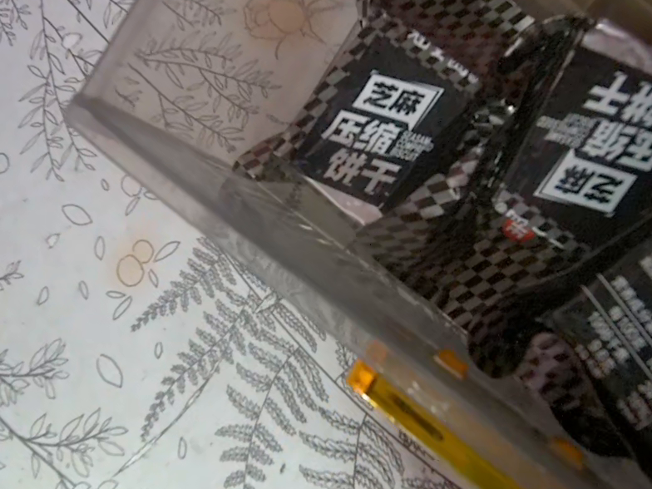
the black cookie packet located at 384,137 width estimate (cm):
3.0
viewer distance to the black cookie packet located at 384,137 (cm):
12.9
